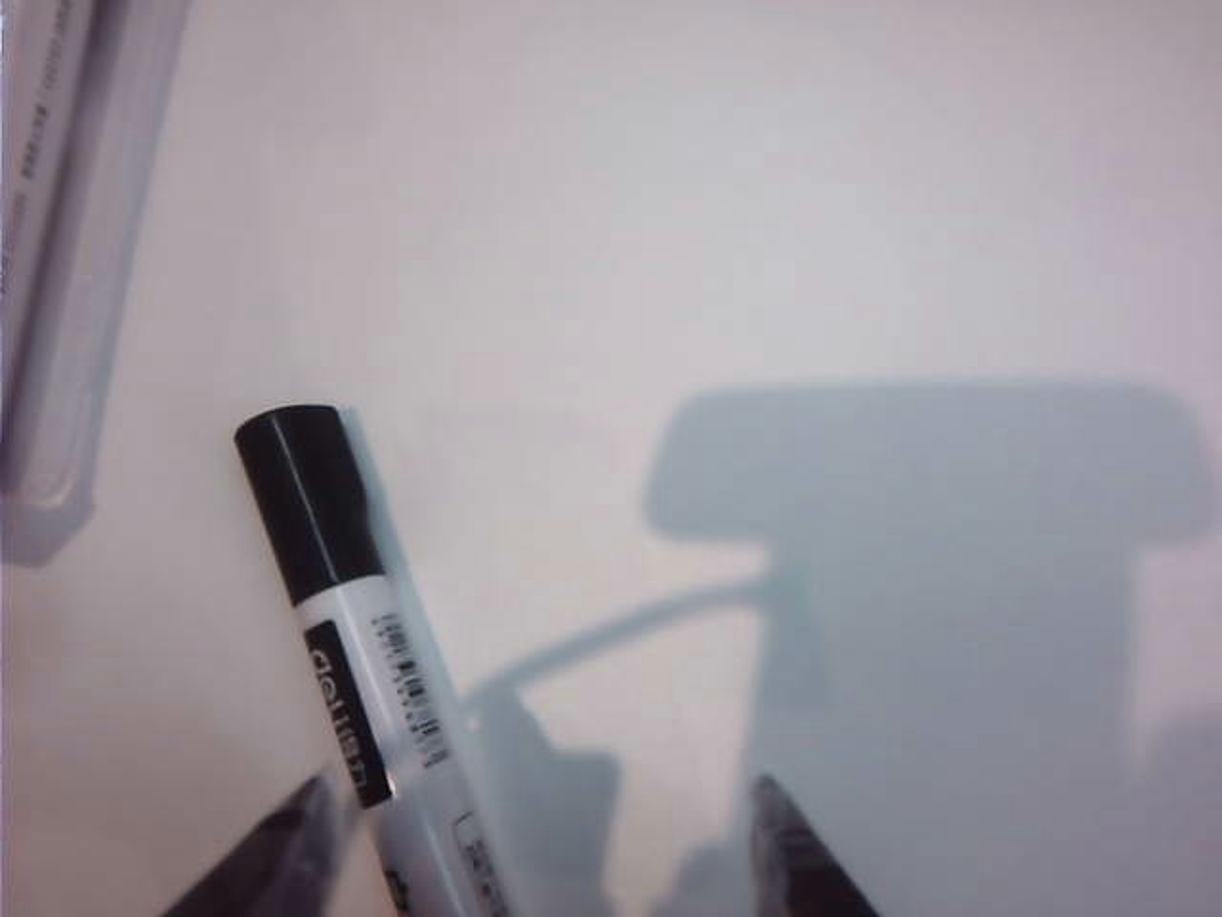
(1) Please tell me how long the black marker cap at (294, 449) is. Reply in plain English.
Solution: The longest visible dimension of the black marker cap at (294, 449) is 0.030 metres.
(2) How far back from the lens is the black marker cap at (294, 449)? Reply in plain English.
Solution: Seen from the camera, the black marker cap at (294, 449) lies at a depth of 0.138 metres.
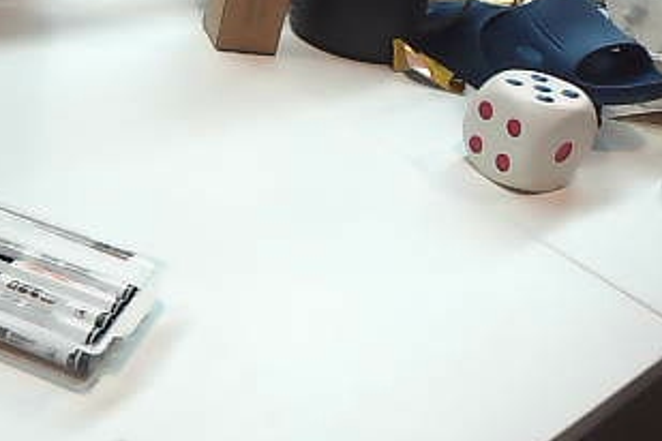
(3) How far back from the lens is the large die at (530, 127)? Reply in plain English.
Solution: Seen from the camera, the large die at (530, 127) lies at a depth of 0.804 metres.
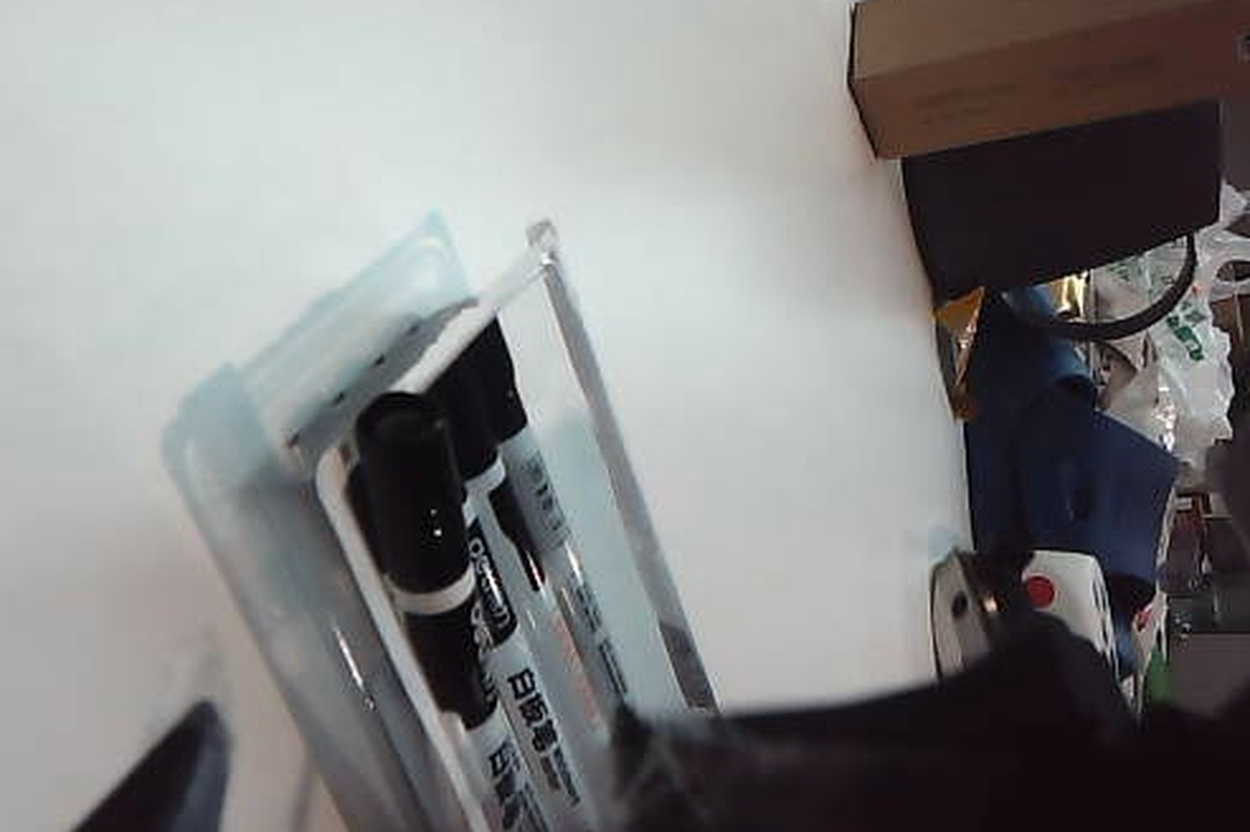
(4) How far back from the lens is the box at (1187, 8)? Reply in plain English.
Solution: Seen from the camera, the box at (1187, 8) lies at a depth of 0.547 metres.
